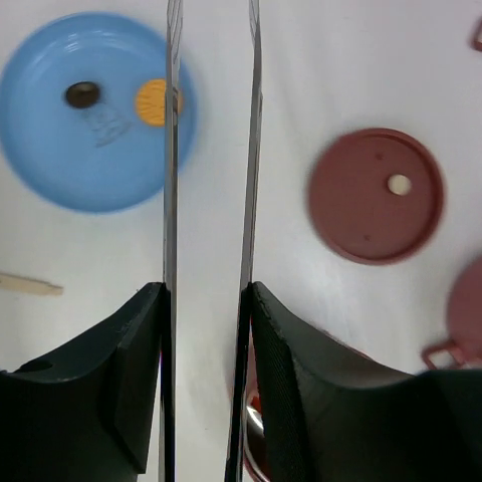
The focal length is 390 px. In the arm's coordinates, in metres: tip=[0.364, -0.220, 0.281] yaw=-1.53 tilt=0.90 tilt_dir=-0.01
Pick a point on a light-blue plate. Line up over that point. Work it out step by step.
Light-blue plate: at (92, 160)
Spot straight below the gripper: (191, 267)
Gap right in the picture ≈ -0.103 m
Gap up in the picture ≈ 0.112 m
Picture right, in the arm's axes = (cos(yaw), sin(yaw)) = (cos(-1.53), sin(-1.53)) = (0.041, -0.999)
Picture up, in the arm's axes = (-sin(yaw), cos(yaw)) = (0.999, 0.041)
Move = gap right · picture right + gap up · picture up = -0.103 · (0.041, -0.999) + 0.112 · (0.999, 0.041) = (0.108, 0.107) m
Goal = tip + move = (0.364, -0.220) + (0.108, 0.107) = (0.472, -0.113) m
Length of the move = √(0.108² + 0.107²) = 0.152 m
Lined up to begin with (within 0.02 m)? 0.152 ≥ 0.02, so no
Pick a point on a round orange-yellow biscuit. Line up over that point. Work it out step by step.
Round orange-yellow biscuit: at (151, 95)
Spot straight below the gripper: (191, 267)
Gap right in the picture ≈ -0.041 m
Gap up in the picture ≈ 0.175 m
Picture right, in the arm's axes = (cos(yaw), sin(yaw)) = (cos(-1.53), sin(-1.53)) = (0.041, -0.999)
Picture up, in the arm's axes = (-sin(yaw), cos(yaw)) = (0.999, 0.041)
Move = gap right · picture right + gap up · picture up = -0.041 · (0.041, -0.999) + 0.175 · (0.999, 0.041) = (0.173, 0.048) m
Goal = tip + move = (0.364, -0.220) + (0.173, 0.048) = (0.537, -0.172) m
Length of the move = √(0.173² + 0.048²) = 0.180 m
Lined up to begin with (within 0.02 m)? 0.180 ≥ 0.02, so no
